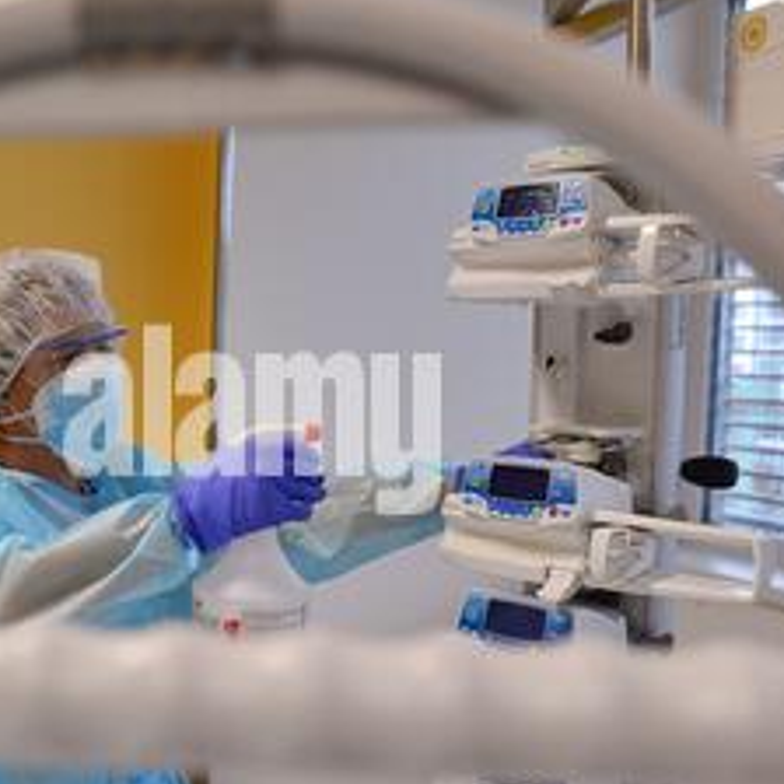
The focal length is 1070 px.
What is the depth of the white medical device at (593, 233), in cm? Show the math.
Edge pixels: (447, 280), (741, 280)
Real size ≈ 34.4 cm
Size in pixels = 741 − 447 = 294 px
Depth = focal length × real size / size in pixels = 1070 × 34.4 / 294 = 125.2 cm
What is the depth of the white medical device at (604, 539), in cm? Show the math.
Edge pixels: (444, 493), (761, 599)
Real size ≈ 38.7 cm
Size in pixels = √((761 − 444)² + (599 − 493)²) = 334 px
Depth = focal length × real size / size in pixels = 1070 × 38.7 / 334 = 124.0 cm
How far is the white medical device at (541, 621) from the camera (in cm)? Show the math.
Edge pixels: (458, 612), (625, 638)
Real size ≈ 21.0 cm
Size in pixels = √((625 − 458)² + (638 − 612)²) = 169 px
Depth = focal length × real size / size in pixels = 1070 × 21.0 / 169 = 133.0 cm
